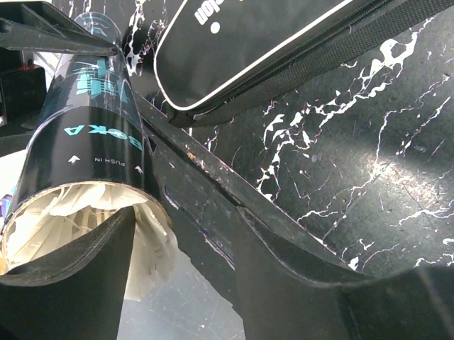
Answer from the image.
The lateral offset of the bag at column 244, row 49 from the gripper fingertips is 57mm to the right.
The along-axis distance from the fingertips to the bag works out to 201mm.
